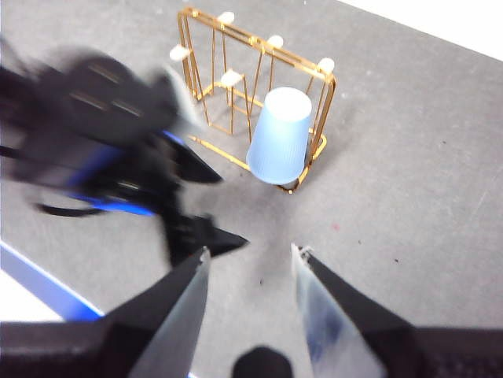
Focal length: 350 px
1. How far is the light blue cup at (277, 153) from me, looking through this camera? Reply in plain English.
I'd say 44 cm.
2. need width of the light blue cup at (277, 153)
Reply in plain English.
I'd say 7 cm.
